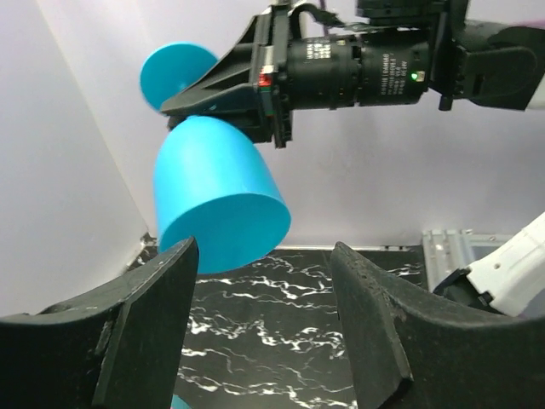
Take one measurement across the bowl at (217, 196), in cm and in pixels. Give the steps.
Real size ≈ 10.7 cm
Edge pixels: (175, 127), (241, 266)
Size in pixels = √((241 - 175)² + (266 - 127)²) = 154 px
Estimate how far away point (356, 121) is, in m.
0.619
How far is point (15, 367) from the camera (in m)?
0.049
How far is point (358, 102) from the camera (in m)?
0.271
